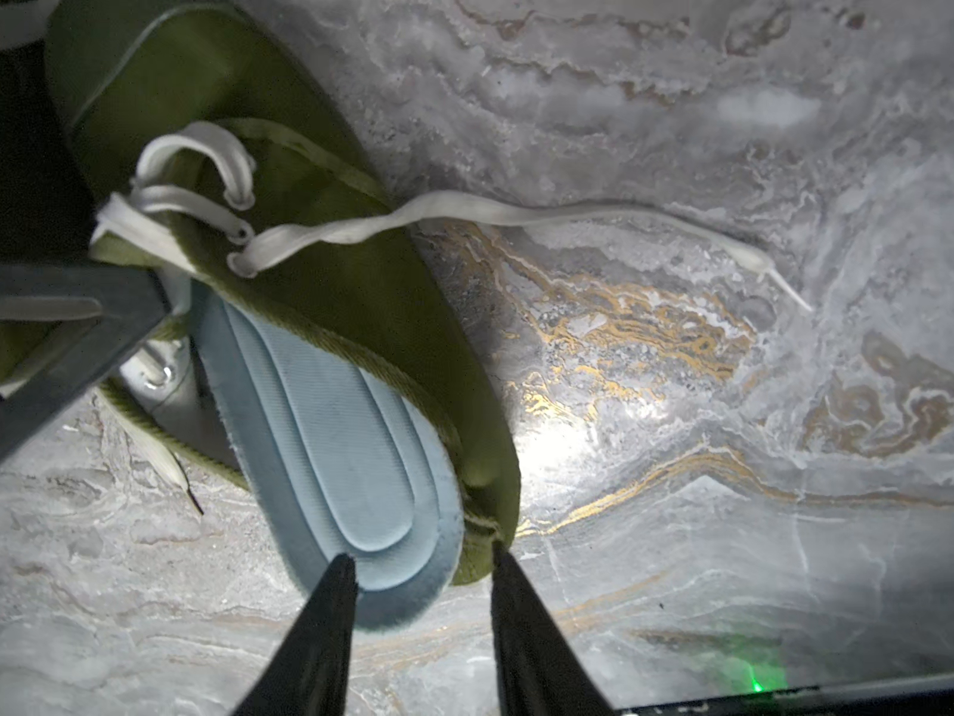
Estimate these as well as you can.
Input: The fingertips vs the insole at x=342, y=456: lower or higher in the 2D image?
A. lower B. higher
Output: A
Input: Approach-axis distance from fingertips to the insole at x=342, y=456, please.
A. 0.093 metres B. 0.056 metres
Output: B
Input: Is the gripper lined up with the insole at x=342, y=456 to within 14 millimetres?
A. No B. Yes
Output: A
